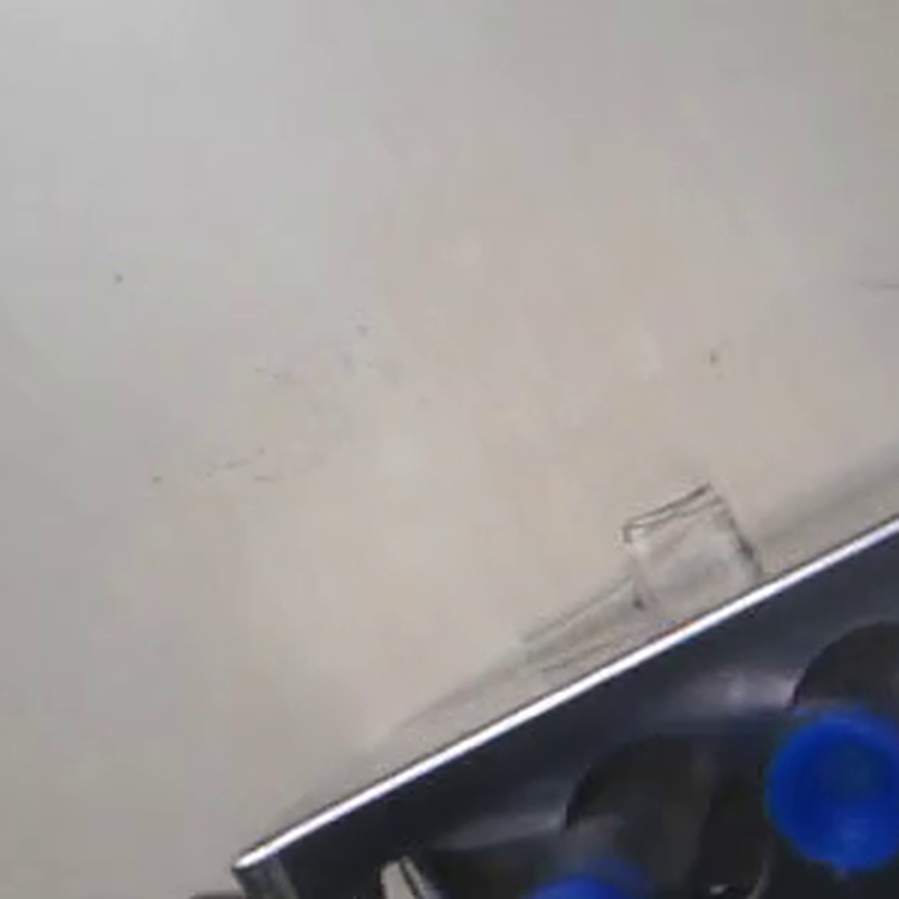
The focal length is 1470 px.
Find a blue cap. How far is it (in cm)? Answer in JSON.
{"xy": [846, 786], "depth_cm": 11.5}
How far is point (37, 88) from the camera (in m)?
0.241
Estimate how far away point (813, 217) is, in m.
0.233
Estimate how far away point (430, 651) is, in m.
0.236
